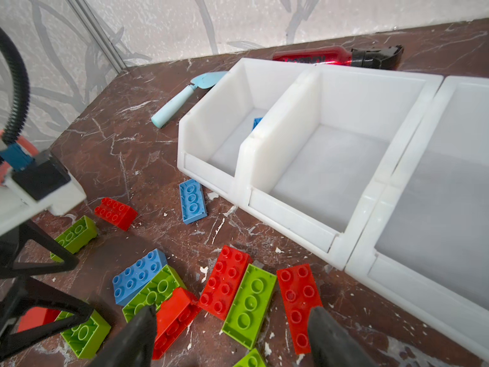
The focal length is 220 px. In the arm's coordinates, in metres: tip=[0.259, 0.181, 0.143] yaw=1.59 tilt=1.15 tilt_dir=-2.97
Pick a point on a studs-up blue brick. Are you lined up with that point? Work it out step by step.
Studs-up blue brick: at (133, 278)
Where the gripper would land if lowered vertically: (273, 343)
Offset right in the image ≈ -0.156 m
Offset up in the image ≈ 0.065 m
Image right, in the arm's axes = (cos(yaw), sin(yaw)) = (cos(1.59), sin(1.59)) = (-0.019, 1.000)
Image up, in the arm's axes = (-sin(yaw), cos(yaw)) = (-1.000, -0.019)
Move = offset right × image right + offset up × image up = -0.156 × (-0.019, 1.000) + 0.065 × (-1.000, -0.019) = (-0.062, -0.157) m
Goal = tip + move = (0.259, 0.181) + (-0.062, -0.157) = (0.197, 0.024) m
Distance to move = √((-0.062)² + (-0.157)²) = 0.169 m
Lined up (within 0.02 m)? 0.169 ≥ 0.02, so no
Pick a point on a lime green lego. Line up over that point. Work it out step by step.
Lime green lego: at (252, 298)
Where the gripper would land if lowered vertically: (273, 343)
Offset right in the image ≈ -0.014 m
Offset up in the image ≈ 0.034 m
Image right, in the arm's axes = (cos(yaw), sin(yaw)) = (cos(1.59), sin(1.59)) = (-0.019, 1.000)
Image up, in the arm's axes = (-sin(yaw), cos(yaw)) = (-1.000, -0.019)
Move = offset right × image right + offset up × image up = -0.014 × (-0.019, 1.000) + 0.034 × (-1.000, -0.019) = (-0.034, -0.015) m
Goal = tip + move = (0.259, 0.181) + (-0.034, -0.015) = (0.225, 0.166) m
Distance to move = √((-0.034)² + (-0.015)²) = 0.037 m
Lined up before moving (within 0.02 m)? 0.037 ≥ 0.02, so no
